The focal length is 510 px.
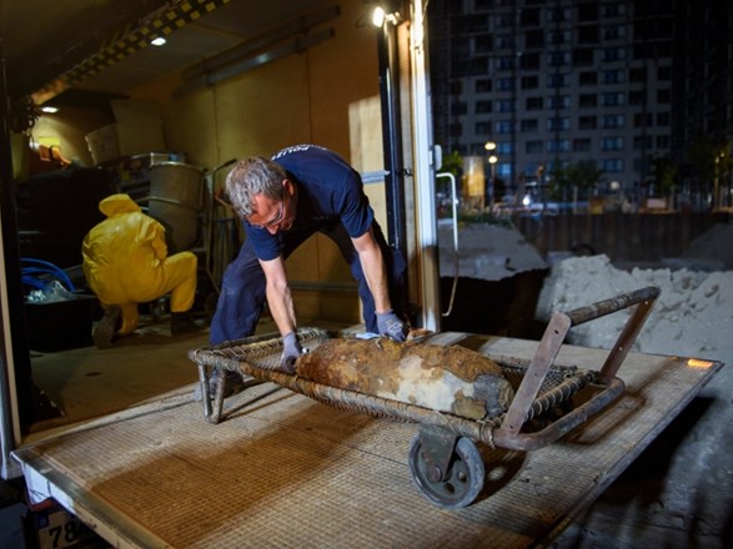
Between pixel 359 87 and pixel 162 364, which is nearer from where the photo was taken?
pixel 162 364

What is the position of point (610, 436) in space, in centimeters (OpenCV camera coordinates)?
(98, 65, 209)

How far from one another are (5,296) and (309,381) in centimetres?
140

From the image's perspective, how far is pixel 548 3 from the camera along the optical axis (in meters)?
70.6

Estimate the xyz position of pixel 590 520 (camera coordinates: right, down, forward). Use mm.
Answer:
(1538, 1700, 3565)

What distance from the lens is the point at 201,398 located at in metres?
2.70

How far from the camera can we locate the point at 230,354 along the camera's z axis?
2440 millimetres

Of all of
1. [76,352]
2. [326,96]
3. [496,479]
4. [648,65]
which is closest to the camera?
[496,479]

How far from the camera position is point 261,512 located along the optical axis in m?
1.64

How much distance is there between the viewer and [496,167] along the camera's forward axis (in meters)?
66.9

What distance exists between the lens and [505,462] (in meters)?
1.94

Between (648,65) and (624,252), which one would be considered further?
(648,65)

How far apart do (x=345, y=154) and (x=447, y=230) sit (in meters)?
14.6

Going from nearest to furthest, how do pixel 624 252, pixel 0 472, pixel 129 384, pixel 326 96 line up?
pixel 0 472 → pixel 129 384 → pixel 326 96 → pixel 624 252

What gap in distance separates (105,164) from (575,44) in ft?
249

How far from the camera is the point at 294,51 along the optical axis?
5288 millimetres

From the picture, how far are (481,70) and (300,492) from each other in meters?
75.7

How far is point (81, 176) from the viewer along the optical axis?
617 cm

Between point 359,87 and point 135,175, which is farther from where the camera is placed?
point 135,175

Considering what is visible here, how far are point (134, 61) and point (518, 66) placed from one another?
72.1 m

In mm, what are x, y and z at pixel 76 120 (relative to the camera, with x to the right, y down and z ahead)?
(-4596, -2444, 7947)

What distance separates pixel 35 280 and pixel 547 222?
1562 centimetres

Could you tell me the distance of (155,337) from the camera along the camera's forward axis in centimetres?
488
